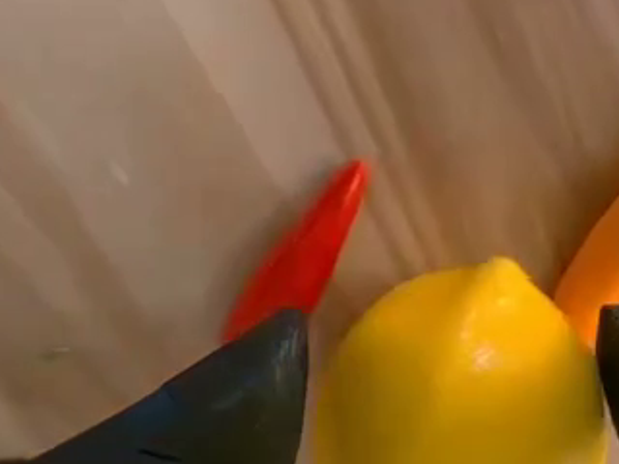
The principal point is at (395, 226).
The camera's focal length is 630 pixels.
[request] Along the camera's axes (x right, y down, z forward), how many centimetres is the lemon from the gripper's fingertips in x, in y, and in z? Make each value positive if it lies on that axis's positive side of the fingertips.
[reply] [-0.3, 0.8, -1.6]
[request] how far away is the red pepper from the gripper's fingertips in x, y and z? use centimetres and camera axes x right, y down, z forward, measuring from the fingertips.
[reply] [-3.1, -1.3, 0.9]
